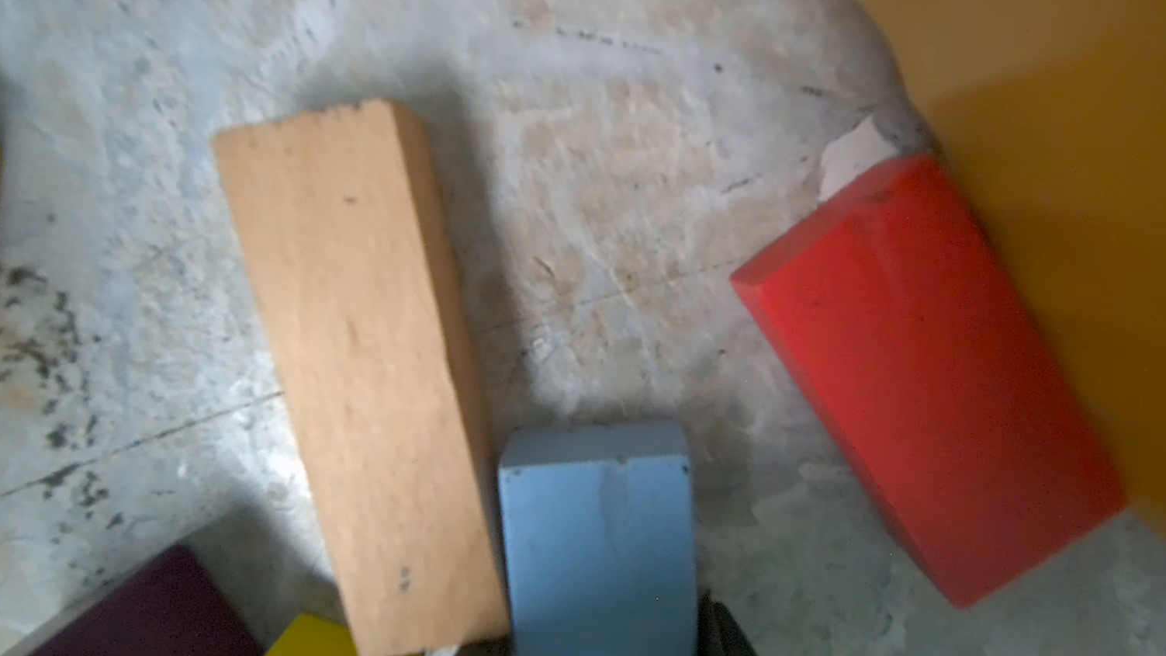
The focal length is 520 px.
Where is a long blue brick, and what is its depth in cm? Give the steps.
Position in the image: (597, 487)
Opposite edges: (513, 623), (696, 612)
Size in the image = sqrt((696 - 513)**2 + (623 - 612)**2) = 183 px
Real size ~ 2.7 cm
Distance from the camera = focal length * real size / size in the image = 520 * 2.7 / 183 = 7.7 cm
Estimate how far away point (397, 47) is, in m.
0.078
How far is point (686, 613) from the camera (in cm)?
7.8
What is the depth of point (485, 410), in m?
0.086
